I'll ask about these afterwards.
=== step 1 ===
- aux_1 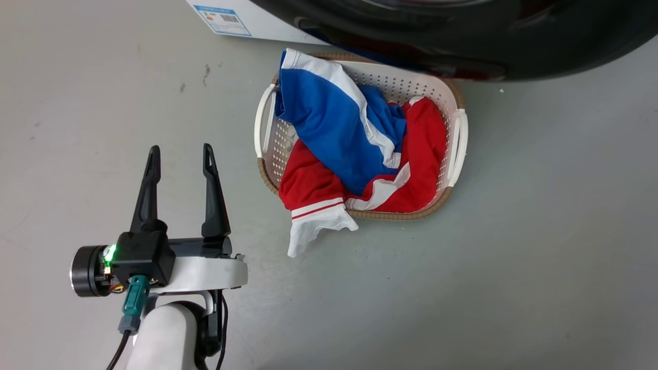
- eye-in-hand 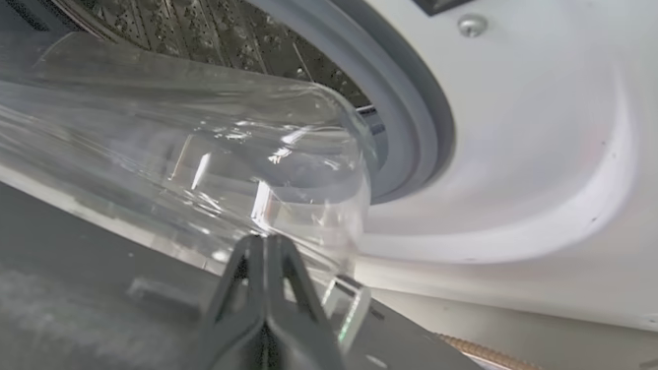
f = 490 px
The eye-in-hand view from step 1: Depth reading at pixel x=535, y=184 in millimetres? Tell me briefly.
Looking through the camera, pixel x=535, y=184 is about 277 millimeters away.
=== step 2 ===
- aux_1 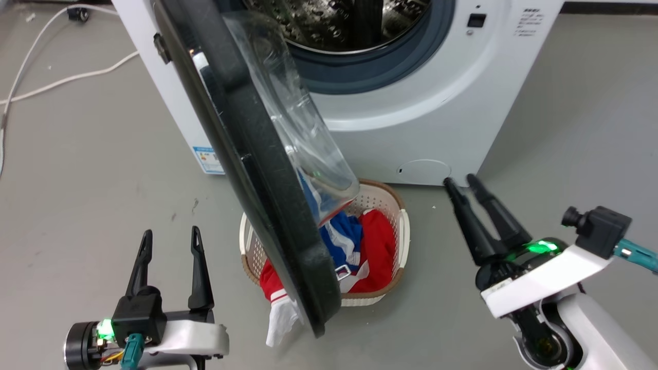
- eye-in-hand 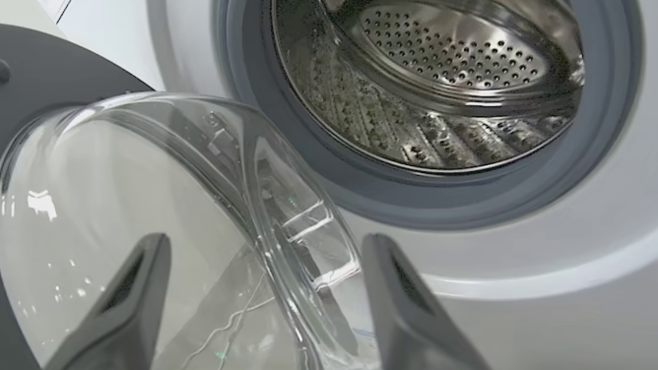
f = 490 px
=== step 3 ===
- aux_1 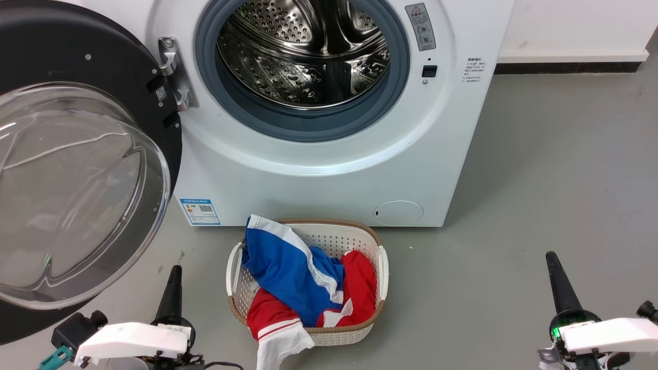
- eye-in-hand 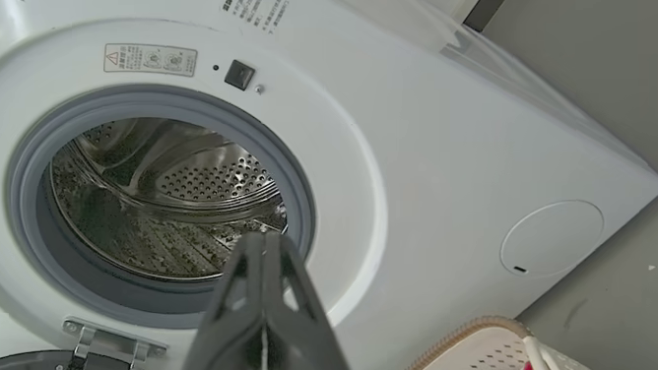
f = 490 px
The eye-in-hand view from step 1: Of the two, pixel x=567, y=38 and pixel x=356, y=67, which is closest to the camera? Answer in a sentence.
Of the two, pixel x=567, y=38 and pixel x=356, y=67, the one nearest the camera is pixel x=567, y=38.
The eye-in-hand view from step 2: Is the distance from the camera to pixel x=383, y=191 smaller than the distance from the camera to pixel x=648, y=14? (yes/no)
no
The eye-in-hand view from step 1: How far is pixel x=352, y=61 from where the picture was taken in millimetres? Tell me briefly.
From the lens, pixel x=352, y=61 is about 199 millimeters away.
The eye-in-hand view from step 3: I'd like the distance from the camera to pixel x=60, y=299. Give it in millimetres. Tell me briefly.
Pixel x=60, y=299 lies at roughly 571 millimeters from the camera.
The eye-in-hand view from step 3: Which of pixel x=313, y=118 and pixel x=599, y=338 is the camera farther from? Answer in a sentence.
Between pixel x=313, y=118 and pixel x=599, y=338, the more distant from the lens is pixel x=599, y=338.
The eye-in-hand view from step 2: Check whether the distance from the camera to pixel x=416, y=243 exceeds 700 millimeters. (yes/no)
no
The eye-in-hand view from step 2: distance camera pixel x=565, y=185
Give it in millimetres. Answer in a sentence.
As far as I can tell, pixel x=565, y=185 is 416 millimeters from the camera.
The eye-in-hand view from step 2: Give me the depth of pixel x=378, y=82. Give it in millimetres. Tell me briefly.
The z-distance from the camera to pixel x=378, y=82 is 818 millimeters.
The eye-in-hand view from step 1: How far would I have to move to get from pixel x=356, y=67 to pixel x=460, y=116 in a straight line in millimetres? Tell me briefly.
The 3D distance between pixel x=356, y=67 and pixel x=460, y=116 comes to 61 millimeters.
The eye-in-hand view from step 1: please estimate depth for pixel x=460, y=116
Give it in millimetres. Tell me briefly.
From the lens, pixel x=460, y=116 is about 235 millimeters away.
